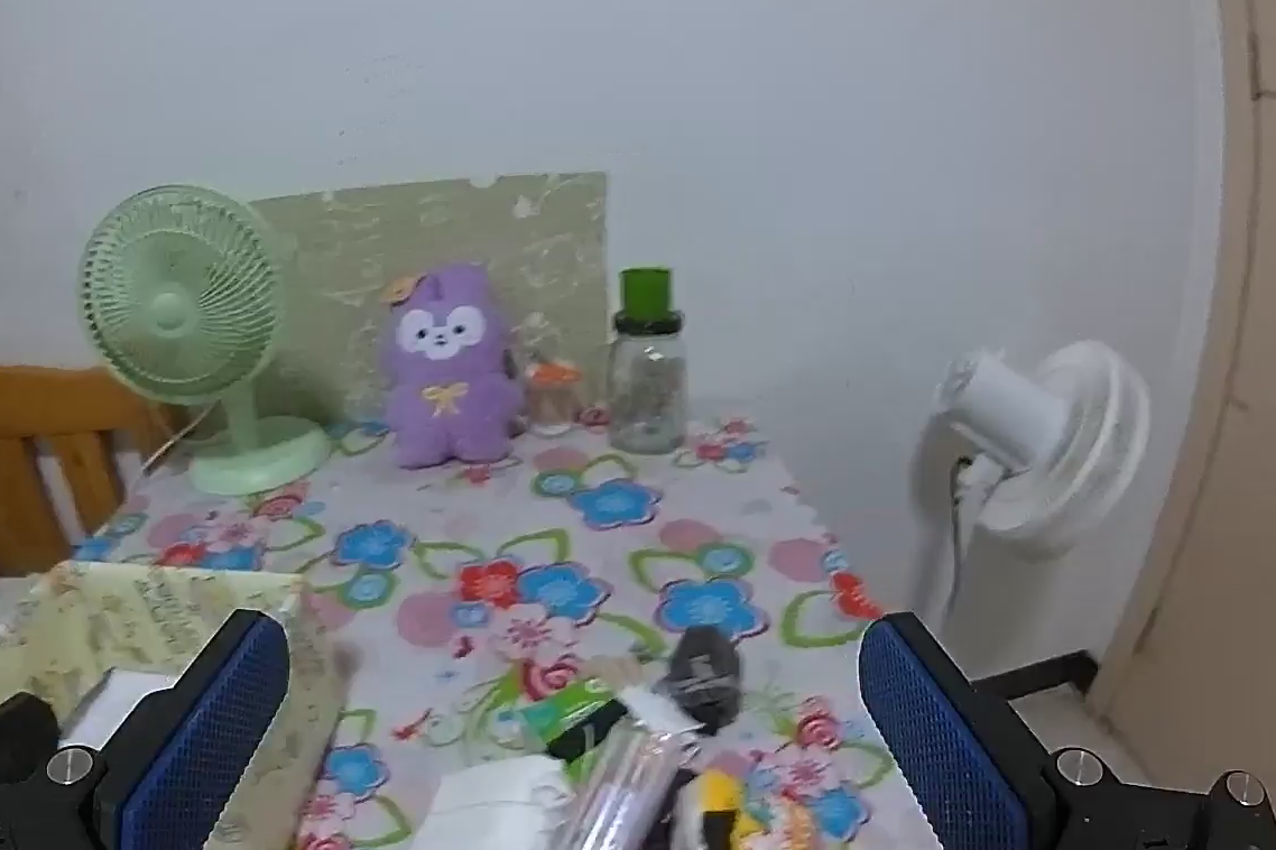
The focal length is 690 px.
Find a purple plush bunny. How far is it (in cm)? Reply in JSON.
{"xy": [455, 404], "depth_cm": 70.7}
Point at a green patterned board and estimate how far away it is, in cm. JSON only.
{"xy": [530, 227], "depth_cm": 77.6}
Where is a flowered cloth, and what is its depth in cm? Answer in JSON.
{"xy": [474, 591], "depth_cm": 52.1}
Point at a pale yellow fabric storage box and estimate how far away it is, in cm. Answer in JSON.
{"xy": [88, 621], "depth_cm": 37.8}
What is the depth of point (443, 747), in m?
0.373
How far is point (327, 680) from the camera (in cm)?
37.6
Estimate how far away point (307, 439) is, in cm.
78.1
